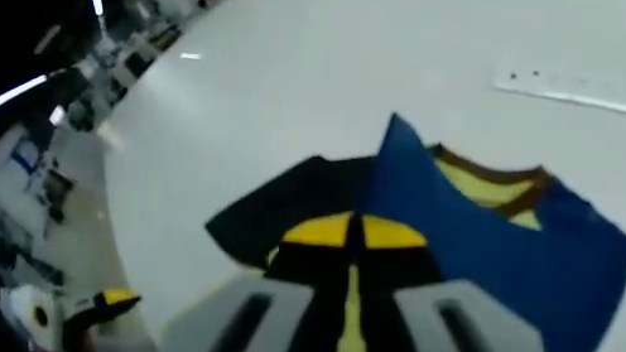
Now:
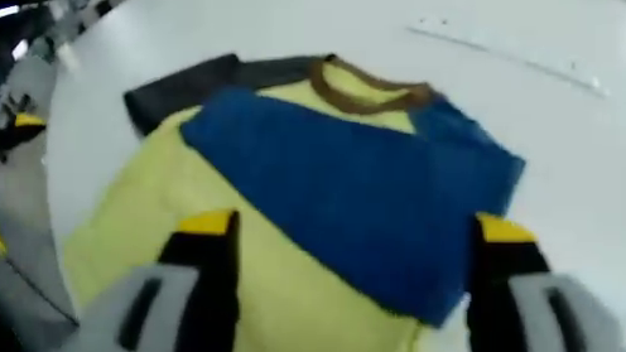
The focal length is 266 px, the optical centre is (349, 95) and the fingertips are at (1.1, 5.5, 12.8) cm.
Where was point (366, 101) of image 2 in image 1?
[495, 204]
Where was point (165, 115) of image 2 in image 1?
[268, 245]
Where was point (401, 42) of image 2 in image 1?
[487, 104]
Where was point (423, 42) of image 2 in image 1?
[509, 102]
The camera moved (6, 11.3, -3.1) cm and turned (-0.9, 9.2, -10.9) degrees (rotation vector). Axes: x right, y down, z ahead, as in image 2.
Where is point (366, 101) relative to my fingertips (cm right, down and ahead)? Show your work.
In image 1: (495, 204)
Lens distortion: too large to triangulate
Estimated depth ~ 26.0 cm
Right of the camera = (x - centre x) * depth / focal length = (366 - 349) * 26.0 / 266 = 1.7 cm
Down from the camera = (y - centre y) * depth / focal length = (101 - 95) * 26.0 / 266 = 0.6 cm
From the fingertips = (right, down, depth) - fingertips = (1.7, 0.6, 26.0) - (1.1, 5.5, 12.8) = (0.6, -4.9, 13.2) cm
Is that point where the fingertips would close? no
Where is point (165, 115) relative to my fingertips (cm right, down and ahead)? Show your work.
In image 1: (268, 245)
Lens distortion: too large to triangulate
Estimated depth ~ 25.8 cm
Right of the camera ~ -21.6 cm
Down from the camera ~ 2.3 cm
From the fingertips = (right, down, depth) - fingertips = (-21.6, 2.3, 25.8) - (1.1, 5.5, 12.8) = (-22.7, -3.2, 13.0) cm
Is that point where the fingertips would close? no
